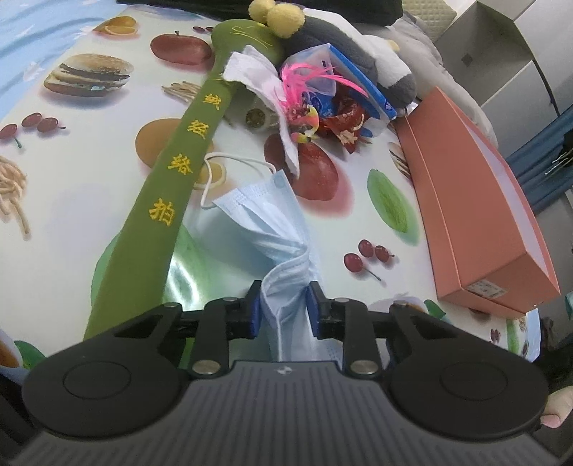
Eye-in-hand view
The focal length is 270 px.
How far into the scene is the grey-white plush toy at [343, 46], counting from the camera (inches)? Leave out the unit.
11.1
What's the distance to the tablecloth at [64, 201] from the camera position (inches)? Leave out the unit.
5.1
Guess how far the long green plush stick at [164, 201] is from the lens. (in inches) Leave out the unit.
5.6
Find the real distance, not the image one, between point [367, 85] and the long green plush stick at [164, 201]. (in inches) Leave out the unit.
9.9
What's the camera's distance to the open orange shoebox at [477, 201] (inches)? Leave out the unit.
10.1
